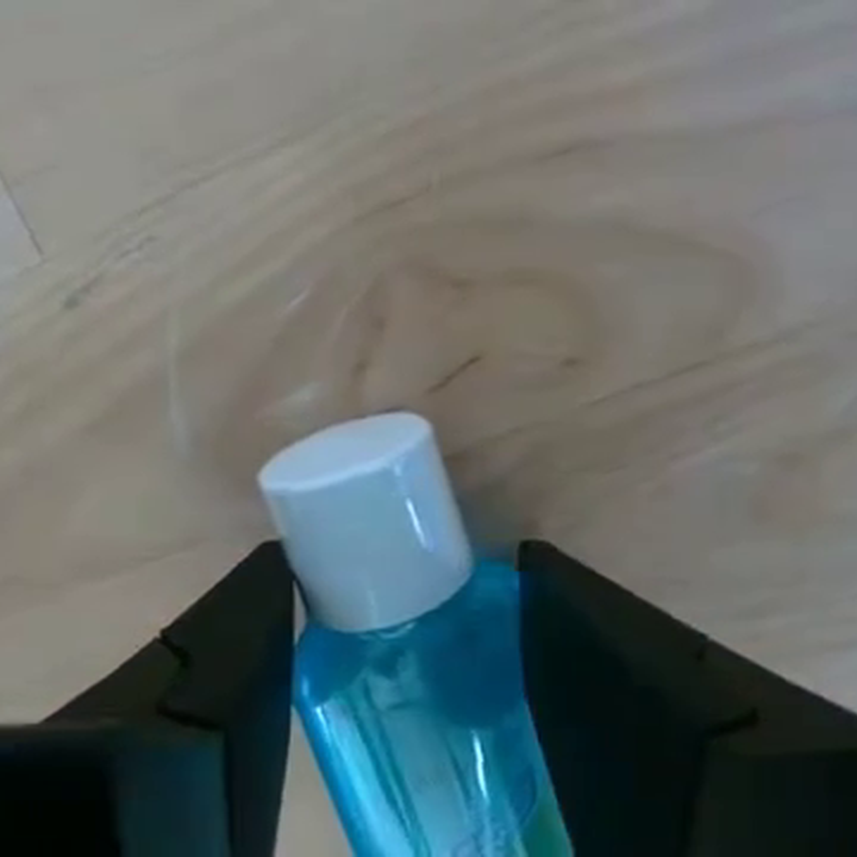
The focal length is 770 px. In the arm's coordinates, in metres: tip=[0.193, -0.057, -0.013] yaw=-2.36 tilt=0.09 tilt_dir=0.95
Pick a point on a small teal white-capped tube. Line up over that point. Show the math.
Small teal white-capped tube: at (377, 598)
Where the gripper would land: (405, 570)
Offset right in the image ≈ -0.004 m
Offset up in the image ≈ 0.004 m
Image right, in the arm's axes = (cos(yaw), sin(yaw)) = (cos(-2.36), sin(-2.36)) = (-0.710, -0.704)
Image up, in the arm's axes = (-sin(yaw), cos(yaw)) = (0.704, -0.710)
Move = offset right * image right + offset up * image up = -0.004 * (-0.710, -0.704) + 0.004 * (0.704, -0.710) = (0.006, 0.000) m
Goal = tip + move = (0.193, -0.057) + (0.006, 0.000) = (0.199, -0.057) m
Distance to move = sqrt(0.006^2 + 0.000^2) = 0.006 m
Lined up before the move (within 0.02 m)? 0.006 < 0.02, so yes
